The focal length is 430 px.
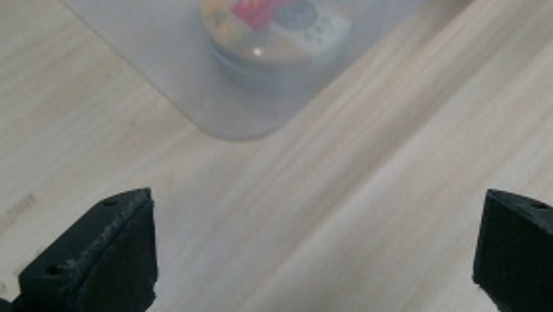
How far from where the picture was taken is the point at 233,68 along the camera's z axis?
216 mm

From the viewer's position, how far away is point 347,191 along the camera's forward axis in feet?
0.603

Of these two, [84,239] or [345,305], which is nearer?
[84,239]

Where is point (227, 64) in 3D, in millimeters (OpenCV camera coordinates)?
(-24, -45, 218)

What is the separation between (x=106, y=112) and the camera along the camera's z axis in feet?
0.683

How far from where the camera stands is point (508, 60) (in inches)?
8.32

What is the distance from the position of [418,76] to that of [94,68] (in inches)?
6.30

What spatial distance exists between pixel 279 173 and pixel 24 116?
127 mm

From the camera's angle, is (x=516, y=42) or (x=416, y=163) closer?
(x=416, y=163)

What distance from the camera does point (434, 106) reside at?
201 millimetres

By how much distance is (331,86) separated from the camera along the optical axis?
0.209 meters

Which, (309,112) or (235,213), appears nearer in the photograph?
(235,213)

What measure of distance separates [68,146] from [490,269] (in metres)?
0.182

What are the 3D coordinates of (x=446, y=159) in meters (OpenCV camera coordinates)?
(0.074, 0.002, 0.188)

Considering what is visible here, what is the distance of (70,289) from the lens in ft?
0.205

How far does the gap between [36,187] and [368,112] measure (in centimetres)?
15.4

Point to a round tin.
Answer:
(279, 10)

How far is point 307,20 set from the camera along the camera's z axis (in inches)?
8.99
